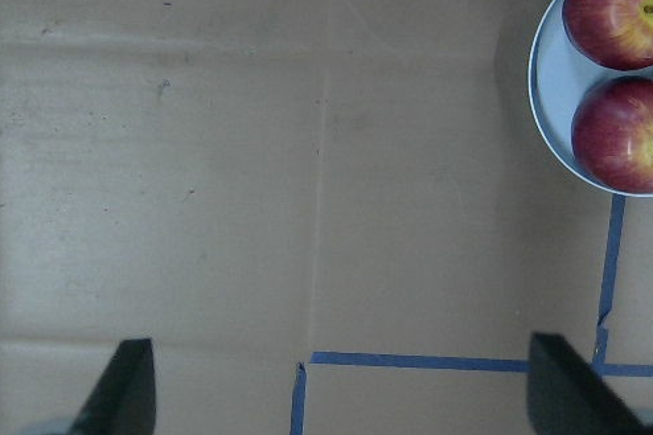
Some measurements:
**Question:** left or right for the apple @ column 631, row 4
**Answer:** Easy: right.

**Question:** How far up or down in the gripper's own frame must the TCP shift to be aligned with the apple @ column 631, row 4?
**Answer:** Go 11.1 centimeters up.

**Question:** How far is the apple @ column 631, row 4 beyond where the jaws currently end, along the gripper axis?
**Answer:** Around 24.0 centimeters to go.

